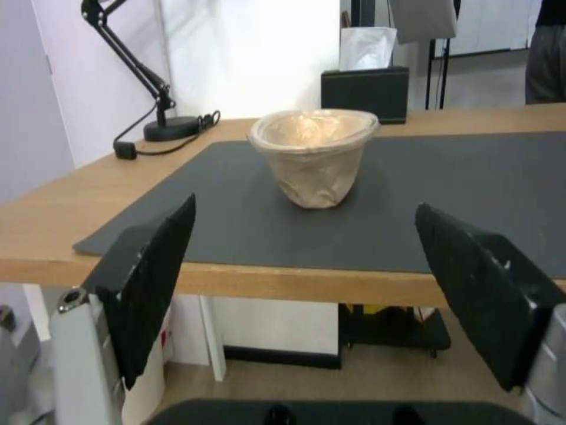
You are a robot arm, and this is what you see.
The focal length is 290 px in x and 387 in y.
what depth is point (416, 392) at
108.5 centimetres.
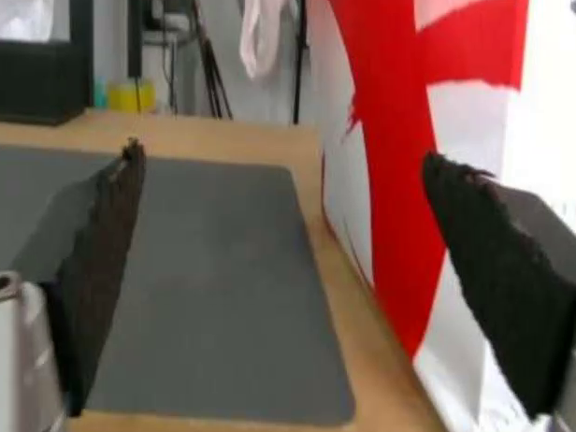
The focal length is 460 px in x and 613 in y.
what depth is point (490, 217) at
11.1 centimetres.
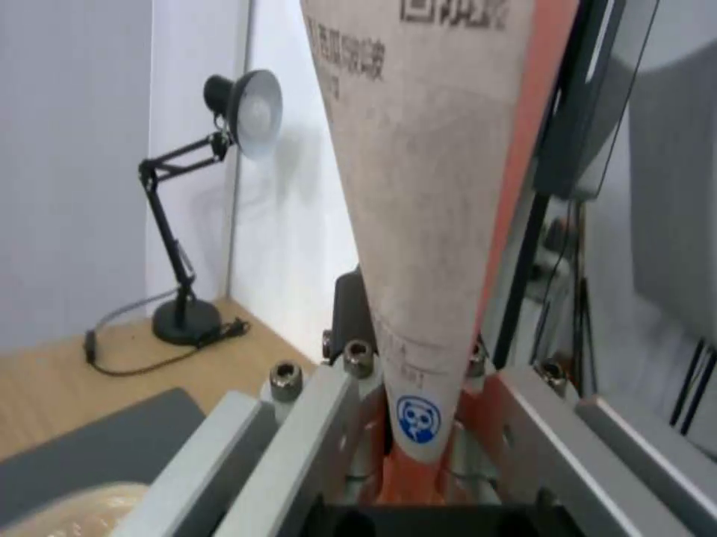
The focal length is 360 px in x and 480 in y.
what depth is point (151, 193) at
80.6 centimetres.
